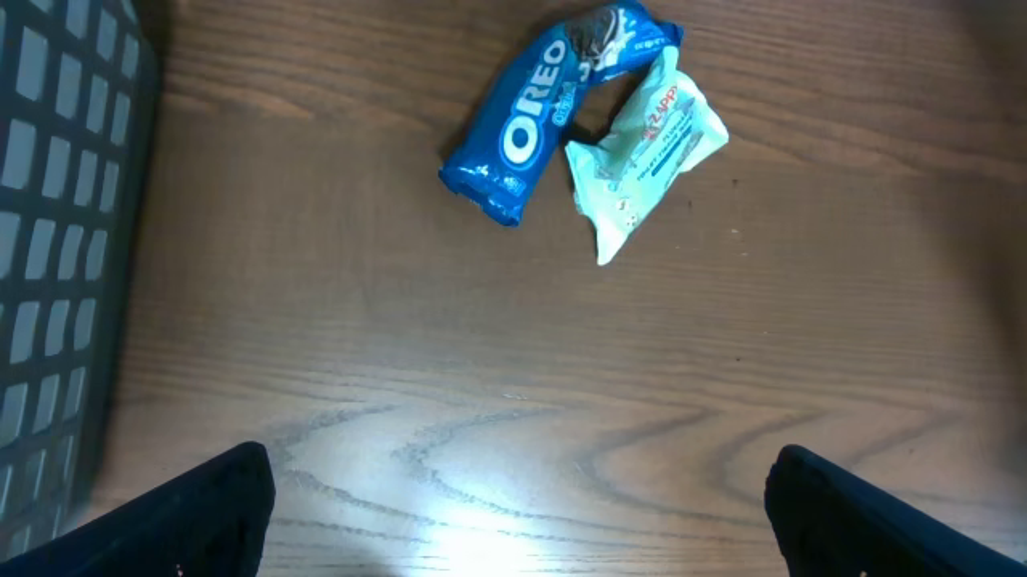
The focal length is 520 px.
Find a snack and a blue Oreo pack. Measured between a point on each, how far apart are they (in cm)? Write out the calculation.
Snack: pixel (668, 130), depth ≈ 32.0 cm
Blue Oreo pack: pixel (607, 42), depth ≈ 31.7 cm
Difference in the image plane ≈ 6.5 cm
Depth difference = 32.0 - 31.7 = 0.3 cm
Distance = sqrt(difference in the image plane^2 + depth difference^2) = sqrt(6.5^2 + 0.3^2) = 6.5 cm
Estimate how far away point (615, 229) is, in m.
0.337
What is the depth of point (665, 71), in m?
0.319
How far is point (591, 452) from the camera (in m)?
0.359
